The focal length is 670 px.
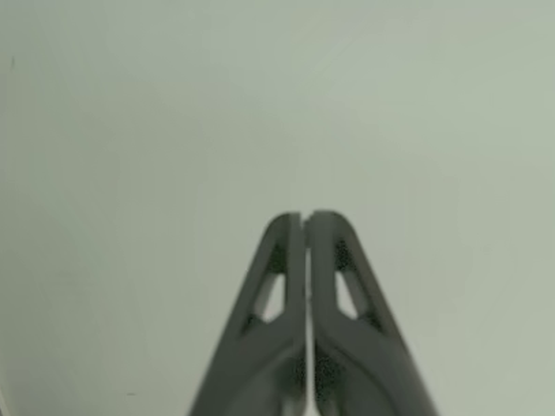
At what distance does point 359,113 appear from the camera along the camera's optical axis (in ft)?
2.193

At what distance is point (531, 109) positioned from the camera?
0.655 metres

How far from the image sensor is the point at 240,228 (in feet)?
2.467

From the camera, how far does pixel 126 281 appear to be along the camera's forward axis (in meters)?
0.807

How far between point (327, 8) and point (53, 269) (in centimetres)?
45.1

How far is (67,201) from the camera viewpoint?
2.453ft

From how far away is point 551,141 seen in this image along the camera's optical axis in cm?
67.4

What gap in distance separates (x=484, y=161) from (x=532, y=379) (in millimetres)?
340

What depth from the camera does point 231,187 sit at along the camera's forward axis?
725 millimetres

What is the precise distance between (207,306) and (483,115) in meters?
0.395

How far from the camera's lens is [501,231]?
29.05 inches

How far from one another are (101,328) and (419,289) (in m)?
0.400

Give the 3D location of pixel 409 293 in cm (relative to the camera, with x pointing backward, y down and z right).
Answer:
(-79.5, 10.2, 15.9)

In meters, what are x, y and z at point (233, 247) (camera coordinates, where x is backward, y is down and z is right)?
(-0.769, 0.045, -0.049)

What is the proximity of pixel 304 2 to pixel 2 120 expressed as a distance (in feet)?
1.114

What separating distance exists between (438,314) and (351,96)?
311 millimetres

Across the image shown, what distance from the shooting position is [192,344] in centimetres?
86.0

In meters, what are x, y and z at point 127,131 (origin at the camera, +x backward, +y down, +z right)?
(-0.693, -0.080, -0.155)
